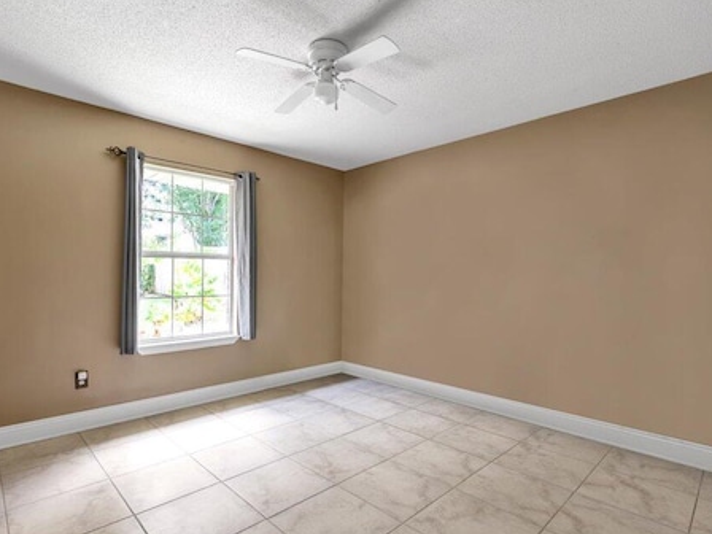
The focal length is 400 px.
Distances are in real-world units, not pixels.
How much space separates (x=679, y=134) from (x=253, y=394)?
13.5 ft

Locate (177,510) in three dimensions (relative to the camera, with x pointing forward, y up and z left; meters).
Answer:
(1.97, -1.28, 0.95)

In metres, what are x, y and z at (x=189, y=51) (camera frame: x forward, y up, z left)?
(2.39, 1.31, 1.03)

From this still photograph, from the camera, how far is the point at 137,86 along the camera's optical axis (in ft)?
9.18

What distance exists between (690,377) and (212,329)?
3865mm

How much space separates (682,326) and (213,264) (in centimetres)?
384

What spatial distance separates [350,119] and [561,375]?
2.77 m

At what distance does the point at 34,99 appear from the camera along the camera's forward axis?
9.21ft

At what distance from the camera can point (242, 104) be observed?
3136 mm

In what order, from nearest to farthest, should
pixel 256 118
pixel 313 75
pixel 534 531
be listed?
1. pixel 534 531
2. pixel 313 75
3. pixel 256 118

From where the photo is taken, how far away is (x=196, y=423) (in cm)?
318

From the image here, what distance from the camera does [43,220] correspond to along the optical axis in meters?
2.82

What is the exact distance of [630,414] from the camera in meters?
2.98

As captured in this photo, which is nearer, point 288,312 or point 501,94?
point 501,94

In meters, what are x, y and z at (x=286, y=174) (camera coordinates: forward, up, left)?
(4.52, 1.06, 0.82)

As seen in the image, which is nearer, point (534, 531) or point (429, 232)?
point (534, 531)

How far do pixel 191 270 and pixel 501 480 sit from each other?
3.10 meters

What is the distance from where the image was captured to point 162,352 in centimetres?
340

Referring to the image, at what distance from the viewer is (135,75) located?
104 inches

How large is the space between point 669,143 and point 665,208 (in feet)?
1.46

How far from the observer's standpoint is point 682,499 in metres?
2.31

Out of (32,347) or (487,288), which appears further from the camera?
(487,288)

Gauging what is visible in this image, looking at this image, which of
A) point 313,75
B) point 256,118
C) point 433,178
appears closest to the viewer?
point 313,75
